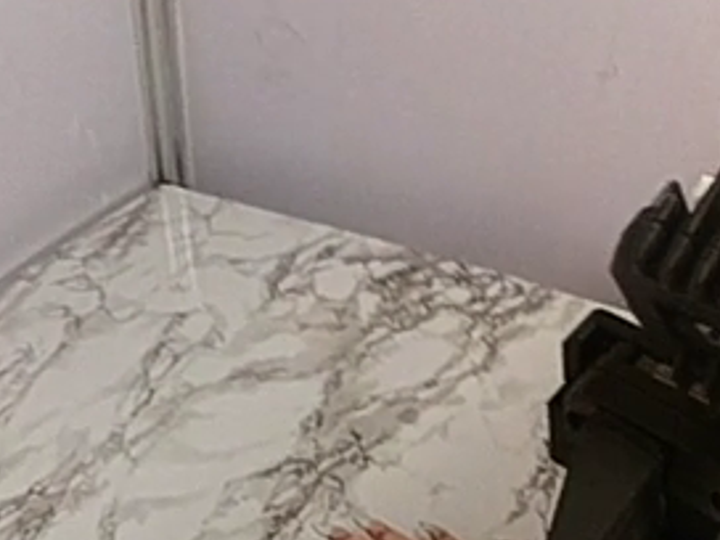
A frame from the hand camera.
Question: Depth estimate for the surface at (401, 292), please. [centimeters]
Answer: 72.0 centimeters

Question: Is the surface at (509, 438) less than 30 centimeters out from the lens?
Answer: No

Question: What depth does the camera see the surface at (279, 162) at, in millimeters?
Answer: 890 millimeters

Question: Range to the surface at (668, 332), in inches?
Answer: 6.0 inches

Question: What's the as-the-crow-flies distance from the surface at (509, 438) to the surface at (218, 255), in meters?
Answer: 0.327 meters

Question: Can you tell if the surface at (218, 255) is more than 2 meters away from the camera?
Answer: No

